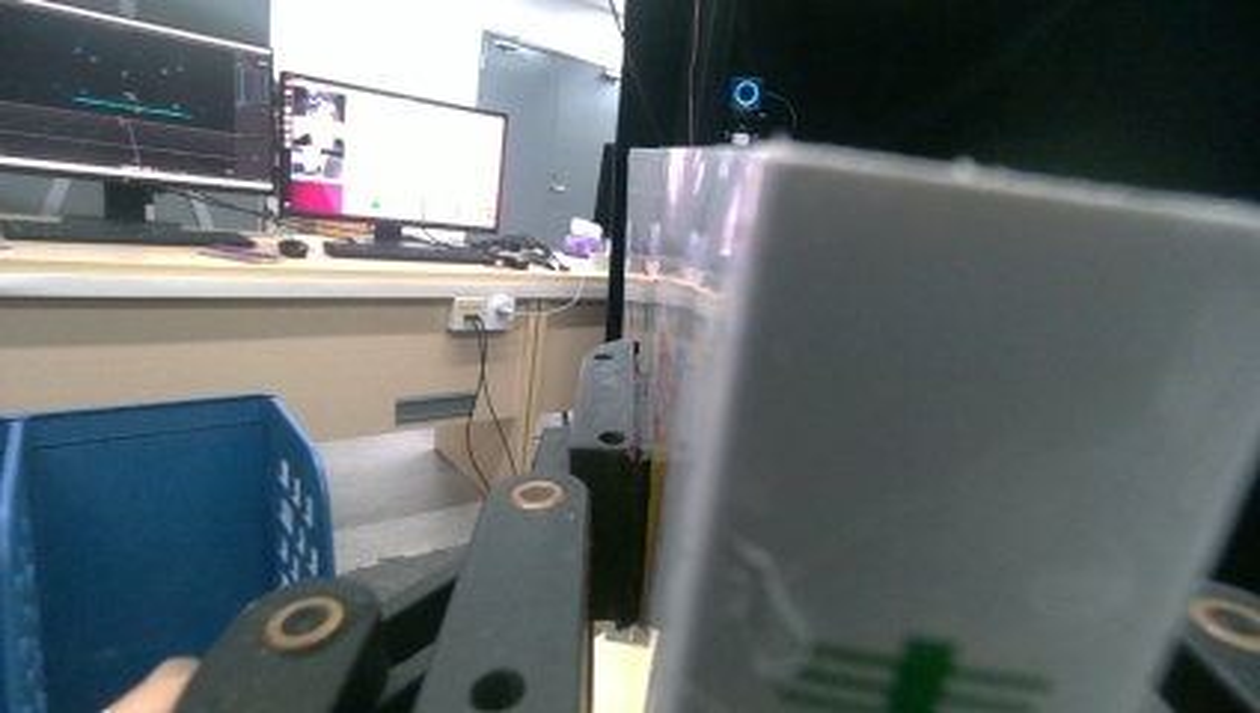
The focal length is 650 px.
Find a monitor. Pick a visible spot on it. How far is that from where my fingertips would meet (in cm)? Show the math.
Where the fingertips would meet: at (687, 399), depth ≈ 11.4 cm
Monitor: at (390, 155), depth ≈ 178.6 cm
Ahead = object depth − fingertip depth = 178.6 − 11.4 = 167.2 cm
Right of the fingertips ≈ -68.1 cm
Down from the fingertips ≈ -56.5 cm
Total distance = √(ahead² + right² + down²) = √(167.2² + (-68.1)² + (-56.5)²) = 189.2 cm
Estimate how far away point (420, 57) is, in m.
4.592
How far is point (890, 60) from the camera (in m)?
1.326
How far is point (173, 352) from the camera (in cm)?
128.0
